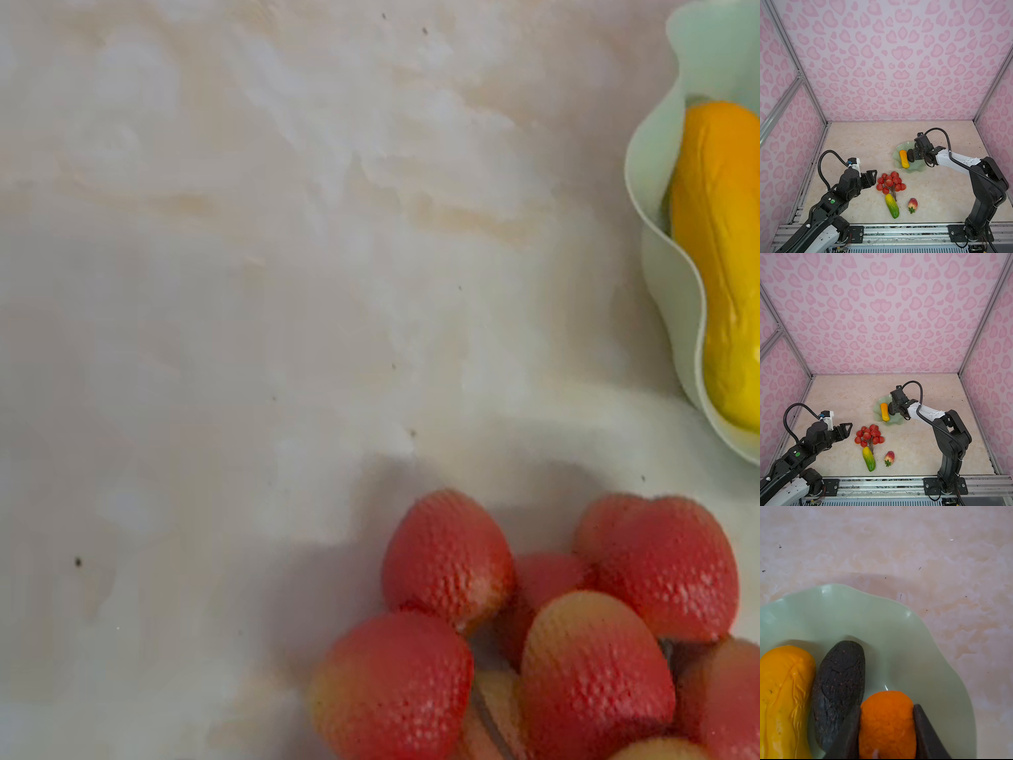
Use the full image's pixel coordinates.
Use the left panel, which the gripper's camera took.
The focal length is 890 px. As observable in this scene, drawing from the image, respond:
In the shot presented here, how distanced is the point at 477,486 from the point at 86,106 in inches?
6.20

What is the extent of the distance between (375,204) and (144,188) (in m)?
0.073

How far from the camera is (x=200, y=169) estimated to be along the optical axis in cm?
28.0

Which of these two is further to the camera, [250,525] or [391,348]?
[391,348]

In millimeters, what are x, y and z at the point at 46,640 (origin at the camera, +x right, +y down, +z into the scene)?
(-76, 56, 232)

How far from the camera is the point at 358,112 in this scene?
0.308m

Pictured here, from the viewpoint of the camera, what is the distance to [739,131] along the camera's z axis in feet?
1.019

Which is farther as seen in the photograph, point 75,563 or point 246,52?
point 246,52

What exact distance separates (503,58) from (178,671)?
235mm

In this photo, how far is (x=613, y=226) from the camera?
0.342 metres

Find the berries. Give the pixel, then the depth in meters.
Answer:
[583,725], 0.215 meters

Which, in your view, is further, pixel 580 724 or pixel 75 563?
pixel 75 563

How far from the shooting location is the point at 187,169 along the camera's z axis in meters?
0.278

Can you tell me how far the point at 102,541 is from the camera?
24.3cm

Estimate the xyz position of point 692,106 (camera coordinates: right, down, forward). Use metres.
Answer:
(0.124, -0.101, 0.330)

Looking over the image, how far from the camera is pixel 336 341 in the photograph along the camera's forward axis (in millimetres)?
282

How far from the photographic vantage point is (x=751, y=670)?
225 mm

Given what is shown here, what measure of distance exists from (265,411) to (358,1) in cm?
14.9
